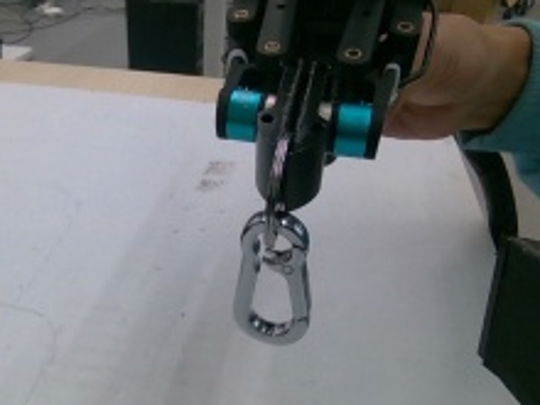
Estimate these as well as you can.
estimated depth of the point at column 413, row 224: 423 mm
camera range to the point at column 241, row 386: 280 mm
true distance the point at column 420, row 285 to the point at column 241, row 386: 147 mm
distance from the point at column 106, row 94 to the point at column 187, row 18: 1607 mm
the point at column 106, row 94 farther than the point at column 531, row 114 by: 279 mm
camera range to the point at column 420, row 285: 366 mm
